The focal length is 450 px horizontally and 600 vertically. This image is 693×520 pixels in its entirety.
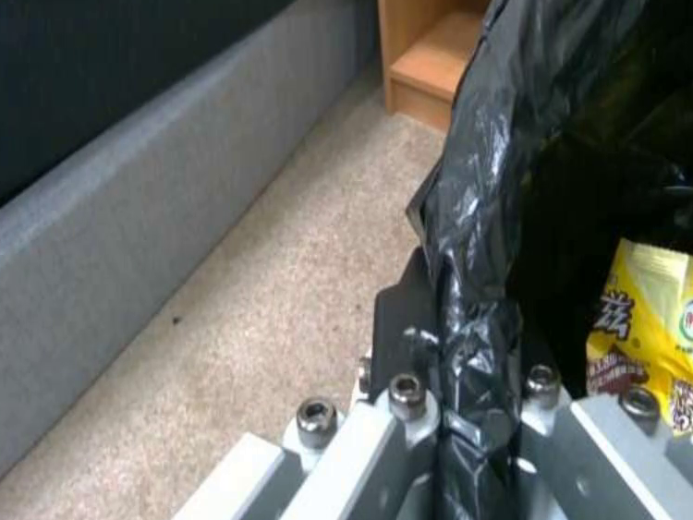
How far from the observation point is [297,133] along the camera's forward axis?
2.405 feet

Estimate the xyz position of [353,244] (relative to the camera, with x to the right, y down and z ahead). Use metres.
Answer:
(0.011, -0.016, 0.624)

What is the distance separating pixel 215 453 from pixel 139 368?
0.147m

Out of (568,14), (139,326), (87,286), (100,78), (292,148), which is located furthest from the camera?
(292,148)

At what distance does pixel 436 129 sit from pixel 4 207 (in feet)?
1.859

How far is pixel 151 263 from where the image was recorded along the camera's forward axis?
0.566 m

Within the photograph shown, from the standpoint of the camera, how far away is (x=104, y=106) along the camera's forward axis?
1.540ft

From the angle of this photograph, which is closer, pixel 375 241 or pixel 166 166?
pixel 166 166

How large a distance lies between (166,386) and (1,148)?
0.244 metres

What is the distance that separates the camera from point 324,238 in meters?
0.637

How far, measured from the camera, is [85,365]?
539mm

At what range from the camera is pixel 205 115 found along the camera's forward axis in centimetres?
55.8

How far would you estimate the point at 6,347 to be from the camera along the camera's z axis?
455 millimetres

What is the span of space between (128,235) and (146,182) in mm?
50

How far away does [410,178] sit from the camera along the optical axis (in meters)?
0.681

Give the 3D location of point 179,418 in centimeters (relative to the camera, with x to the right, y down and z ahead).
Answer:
(-18.6, 13.4, 51.8)

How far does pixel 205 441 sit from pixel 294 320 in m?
0.145

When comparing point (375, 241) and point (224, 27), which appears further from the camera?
point (375, 241)

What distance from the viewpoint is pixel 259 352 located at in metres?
0.550

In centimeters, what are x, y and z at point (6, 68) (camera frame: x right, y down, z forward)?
(-27.9, -11.9, 39.2)

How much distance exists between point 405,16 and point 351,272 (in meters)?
0.343

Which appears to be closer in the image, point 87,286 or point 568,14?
point 568,14

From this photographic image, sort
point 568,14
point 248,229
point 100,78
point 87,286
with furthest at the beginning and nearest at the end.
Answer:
point 248,229 > point 87,286 > point 100,78 > point 568,14
